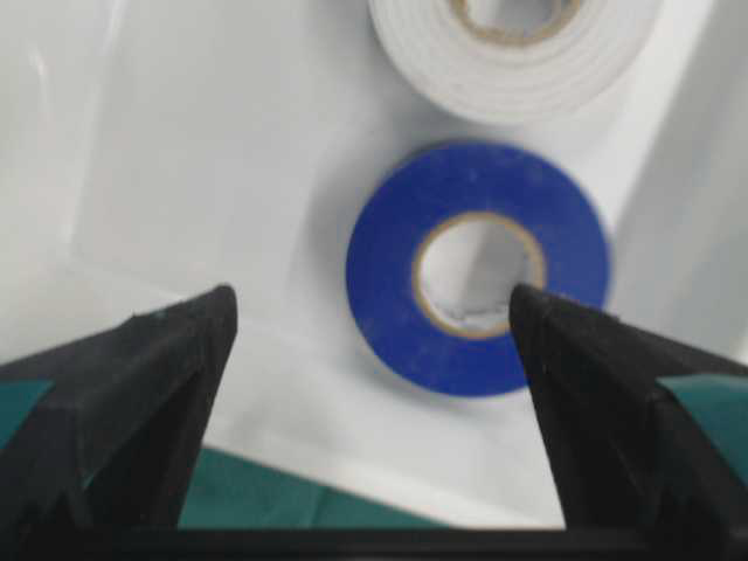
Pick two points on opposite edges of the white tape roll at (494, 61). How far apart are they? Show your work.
Physical size ≈ 6.2 cm
Edge pixels: (394, 62), (630, 62)
Apparent size = 630 - 394 = 236 px
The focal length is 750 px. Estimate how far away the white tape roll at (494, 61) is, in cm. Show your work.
Distance = focal length · physical size / apparent size = 750 · 6.2 / 236 = 19.7 cm
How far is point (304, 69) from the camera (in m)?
0.218
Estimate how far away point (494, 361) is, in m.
0.223
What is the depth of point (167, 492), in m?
0.128
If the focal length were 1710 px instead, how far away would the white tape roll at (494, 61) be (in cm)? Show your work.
Distance = focal length · physical size / apparent size = 1710 · 6.2 / 236 = 44.9 cm
